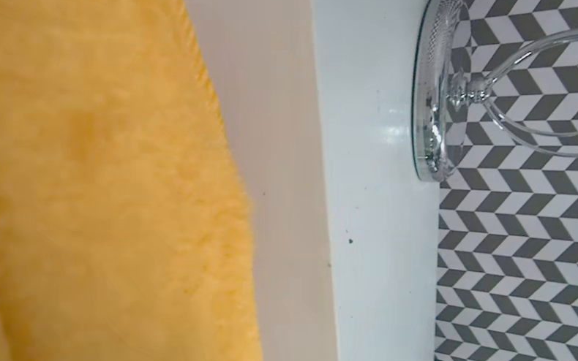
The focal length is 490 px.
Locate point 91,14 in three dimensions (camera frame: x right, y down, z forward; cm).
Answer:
(-3.5, -2.8, 8.3)

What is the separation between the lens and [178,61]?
4.24 inches

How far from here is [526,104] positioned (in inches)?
24.43

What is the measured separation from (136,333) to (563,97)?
60.9 cm

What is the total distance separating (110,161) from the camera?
3.46 inches

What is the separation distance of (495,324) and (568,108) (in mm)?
268

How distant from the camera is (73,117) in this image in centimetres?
7.9

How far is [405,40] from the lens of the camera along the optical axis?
0.418m

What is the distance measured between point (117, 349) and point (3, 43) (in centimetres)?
5.5

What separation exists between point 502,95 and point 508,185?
101 mm

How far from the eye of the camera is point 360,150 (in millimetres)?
327

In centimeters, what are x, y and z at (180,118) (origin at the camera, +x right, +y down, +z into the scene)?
(-2.4, -1.3, 10.9)

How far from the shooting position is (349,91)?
0.301 m

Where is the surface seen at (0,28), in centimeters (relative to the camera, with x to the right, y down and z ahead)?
(-4.3, -2.1, 6.6)

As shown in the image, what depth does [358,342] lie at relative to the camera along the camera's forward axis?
0.354 metres

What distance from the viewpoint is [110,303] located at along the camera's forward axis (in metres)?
0.087
